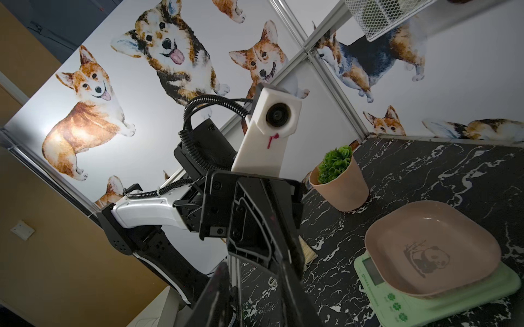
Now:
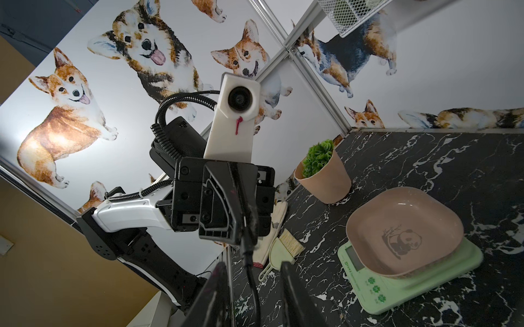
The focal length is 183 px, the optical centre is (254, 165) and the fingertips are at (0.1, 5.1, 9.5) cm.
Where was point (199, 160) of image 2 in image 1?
[232, 176]
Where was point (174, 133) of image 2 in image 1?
[201, 138]
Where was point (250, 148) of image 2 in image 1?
[280, 163]
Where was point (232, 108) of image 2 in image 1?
[269, 124]
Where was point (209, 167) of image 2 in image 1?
[242, 185]
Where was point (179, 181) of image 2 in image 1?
[210, 196]
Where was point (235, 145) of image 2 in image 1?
[266, 159]
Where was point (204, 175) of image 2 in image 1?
[237, 192]
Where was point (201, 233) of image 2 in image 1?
[230, 250]
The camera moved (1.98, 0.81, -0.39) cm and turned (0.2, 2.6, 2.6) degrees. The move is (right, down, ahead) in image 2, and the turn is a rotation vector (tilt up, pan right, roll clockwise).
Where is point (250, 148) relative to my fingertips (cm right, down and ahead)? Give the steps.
Match in image 1: (280, 163)
Lens distortion: small
Corrected for the turn = (280, 163) rotated by (-0.2, -2.6, -2.6) degrees = (271, 163)
Parallax in x = 271 − 250 = 21 px
Pixels from centre = 271 − 254 = 17 px
Depth = (focal length × move right − pixels from centre × move ahead) / parallax = (183 × 1.98 − 17 × (-0.39)) / 21 = (362.34 − (-6.63)) / 21 = 368.97 / 21 = 17.6 cm
Right of the camera = (x − centre x) × depth / focal length = (250 − 254) × 17.6 / 183 = -0.4 cm
Down from the camera = (y − centre y) × depth / focal length = (148 − 165) × 17.6 / 183 = -1.6 cm
From the fingertips = (right, down, depth) − fingertips = (-0.4, -1.6, 17.6) − (0.1, 5.1, 9.5) = (-0.5, -6.7, 8.1) cm
Between the fingers? no
